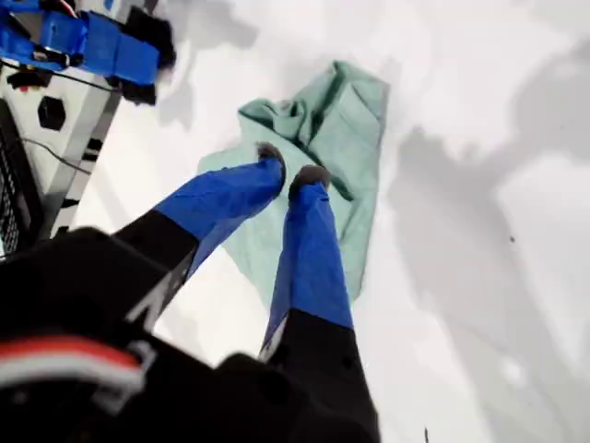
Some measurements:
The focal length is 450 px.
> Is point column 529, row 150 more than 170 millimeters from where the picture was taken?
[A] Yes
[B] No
[A]
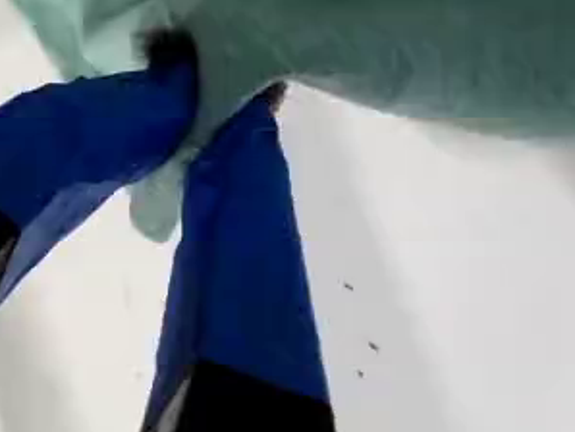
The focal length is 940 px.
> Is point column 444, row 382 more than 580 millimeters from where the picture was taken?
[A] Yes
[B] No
[B]
